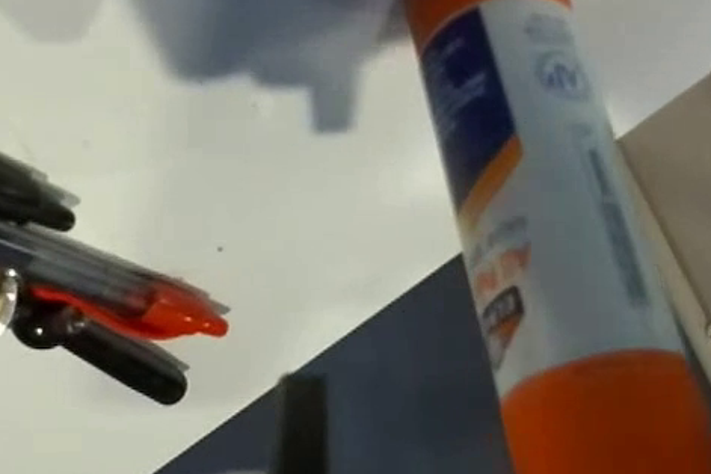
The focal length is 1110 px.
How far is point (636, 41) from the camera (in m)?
0.207
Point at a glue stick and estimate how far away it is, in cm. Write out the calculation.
Pixel: (563, 193)
Endpoints: (469, 276), (656, 228)
Size in the image = √((656 - 469)² + (276 - 228)²) = 193 px
Physical size ≈ 2.7 cm
Depth = focal length · physical size / size in the image = 1110 · 2.7 / 193 = 15.5 cm
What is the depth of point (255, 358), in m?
0.306
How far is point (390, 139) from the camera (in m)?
0.224
